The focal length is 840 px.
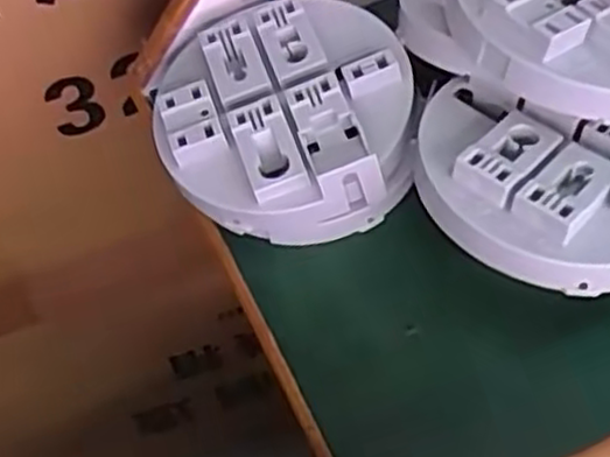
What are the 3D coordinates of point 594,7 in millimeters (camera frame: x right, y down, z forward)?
(99, -75, 280)

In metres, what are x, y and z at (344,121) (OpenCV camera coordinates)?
(0.015, -0.040, 0.313)

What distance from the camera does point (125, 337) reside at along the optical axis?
0.725m

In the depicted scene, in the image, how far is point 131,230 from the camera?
1.789 feet

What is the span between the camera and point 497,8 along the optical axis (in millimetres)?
279

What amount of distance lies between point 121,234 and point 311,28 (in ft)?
0.852

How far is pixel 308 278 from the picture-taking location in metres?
0.328

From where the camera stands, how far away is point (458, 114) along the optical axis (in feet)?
1.014

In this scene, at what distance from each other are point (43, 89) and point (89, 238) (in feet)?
0.409

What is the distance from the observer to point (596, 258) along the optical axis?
26.6 centimetres

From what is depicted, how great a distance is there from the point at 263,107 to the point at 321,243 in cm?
5.7

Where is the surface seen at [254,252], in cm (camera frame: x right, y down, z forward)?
(-2.0, 0.9, 33.3)

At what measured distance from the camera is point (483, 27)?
0.285 meters

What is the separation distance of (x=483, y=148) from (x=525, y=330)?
6.9cm

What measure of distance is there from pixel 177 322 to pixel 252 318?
0.442 meters

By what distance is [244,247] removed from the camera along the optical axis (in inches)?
13.12

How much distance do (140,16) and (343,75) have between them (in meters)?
0.164

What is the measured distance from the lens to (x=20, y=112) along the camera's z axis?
455mm
